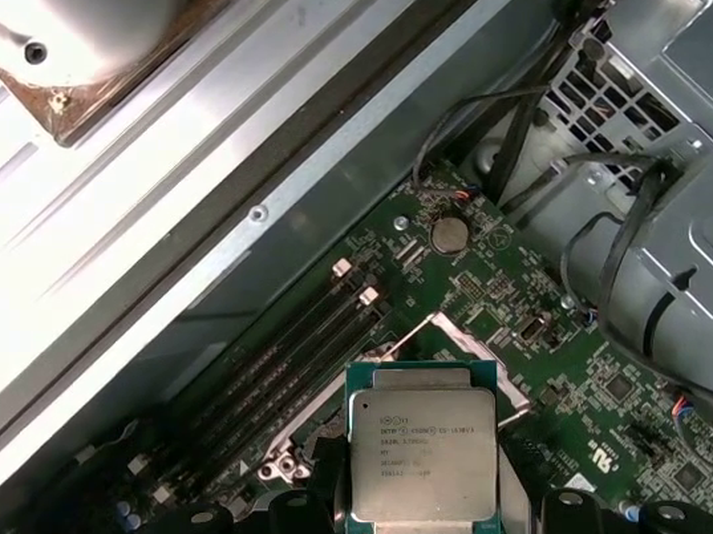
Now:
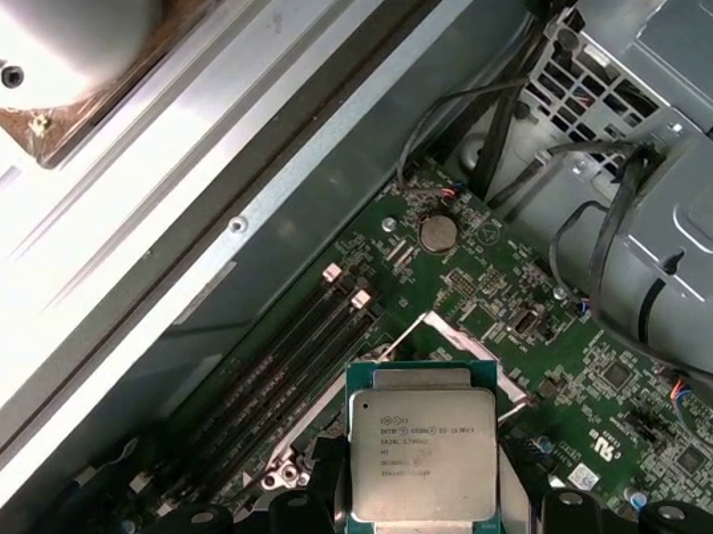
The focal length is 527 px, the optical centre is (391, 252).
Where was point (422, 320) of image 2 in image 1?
[430, 321]
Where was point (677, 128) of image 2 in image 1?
[697, 144]
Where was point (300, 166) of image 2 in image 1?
[324, 159]
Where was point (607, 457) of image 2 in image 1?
[604, 469]
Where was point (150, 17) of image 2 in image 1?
[175, 2]
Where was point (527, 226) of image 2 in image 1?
[539, 233]
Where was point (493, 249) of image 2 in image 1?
[503, 254]
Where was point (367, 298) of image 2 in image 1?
[375, 295]
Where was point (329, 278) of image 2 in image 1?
[339, 273]
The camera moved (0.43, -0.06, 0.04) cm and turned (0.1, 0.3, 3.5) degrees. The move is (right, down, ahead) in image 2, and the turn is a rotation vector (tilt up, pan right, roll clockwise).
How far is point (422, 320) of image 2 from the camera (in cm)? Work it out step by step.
Same point in image 1: (430, 321)
Lens distortion: small
Corrected for the turn = (430, 321) rotated by (-0.1, -0.3, -3.5) degrees = (431, 319)
Parallax in x = 431 - 422 = 9 px, too small to triangulate
Depth by eye: about 28.8 cm
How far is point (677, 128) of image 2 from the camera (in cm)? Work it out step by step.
Same point in image 1: (697, 144)
Lens distortion: small
Corrected for the turn = (697, 144) rotated by (-0.1, -0.3, -3.5) degrees = (686, 127)
Parallax in x = 686 - 677 = 9 px, too small to triangulate
Depth by eye: about 21.9 cm
